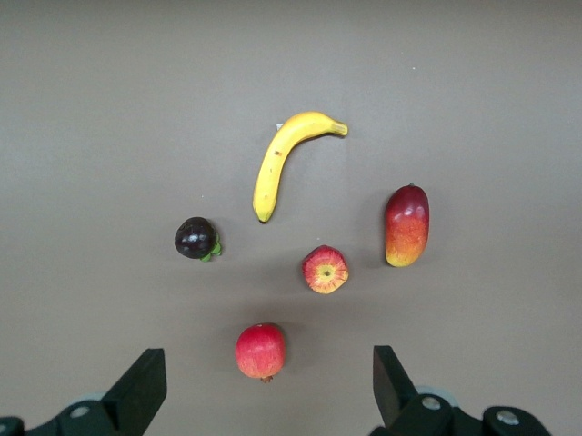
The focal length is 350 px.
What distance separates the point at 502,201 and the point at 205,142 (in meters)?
0.47

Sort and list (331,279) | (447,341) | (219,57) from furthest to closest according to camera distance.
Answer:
(447,341) > (219,57) > (331,279)

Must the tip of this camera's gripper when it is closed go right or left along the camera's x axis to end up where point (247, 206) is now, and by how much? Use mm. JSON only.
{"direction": "left", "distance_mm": 62}

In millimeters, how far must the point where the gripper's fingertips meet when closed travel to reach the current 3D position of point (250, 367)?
382

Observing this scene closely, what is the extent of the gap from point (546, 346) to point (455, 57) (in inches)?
18.88

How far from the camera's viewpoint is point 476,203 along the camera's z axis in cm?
54.4

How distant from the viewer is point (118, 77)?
1.758 feet

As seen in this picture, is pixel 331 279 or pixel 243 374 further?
pixel 243 374

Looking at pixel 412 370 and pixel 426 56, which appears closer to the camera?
pixel 426 56

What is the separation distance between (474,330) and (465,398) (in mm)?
117

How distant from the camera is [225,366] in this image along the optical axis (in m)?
0.58

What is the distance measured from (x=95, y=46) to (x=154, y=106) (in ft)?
0.41

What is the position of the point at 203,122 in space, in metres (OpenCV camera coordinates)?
(-0.139, -0.154, 0.540)

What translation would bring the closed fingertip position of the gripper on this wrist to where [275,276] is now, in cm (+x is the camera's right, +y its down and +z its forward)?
(-1.9, 2.5, 39.8)

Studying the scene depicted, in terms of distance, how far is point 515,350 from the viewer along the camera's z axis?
1.854ft

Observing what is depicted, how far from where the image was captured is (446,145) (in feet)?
1.76

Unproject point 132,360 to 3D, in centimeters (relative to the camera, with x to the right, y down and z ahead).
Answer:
(-26.8, 22.9, 58.0)

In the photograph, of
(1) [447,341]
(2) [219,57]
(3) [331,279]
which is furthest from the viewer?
(1) [447,341]

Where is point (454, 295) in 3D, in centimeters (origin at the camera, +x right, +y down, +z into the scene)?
(25.6, 11.8, 55.9)

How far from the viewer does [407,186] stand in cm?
50.6

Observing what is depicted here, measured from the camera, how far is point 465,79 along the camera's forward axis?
0.53 metres

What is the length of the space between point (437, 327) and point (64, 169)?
2.118ft

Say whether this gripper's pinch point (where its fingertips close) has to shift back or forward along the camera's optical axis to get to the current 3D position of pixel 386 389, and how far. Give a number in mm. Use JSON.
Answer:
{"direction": "back", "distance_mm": 34}

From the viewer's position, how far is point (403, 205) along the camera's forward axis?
0.49 metres

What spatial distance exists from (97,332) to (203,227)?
26.8 cm

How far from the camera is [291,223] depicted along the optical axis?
554mm

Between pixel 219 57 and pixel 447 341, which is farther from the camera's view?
pixel 447 341
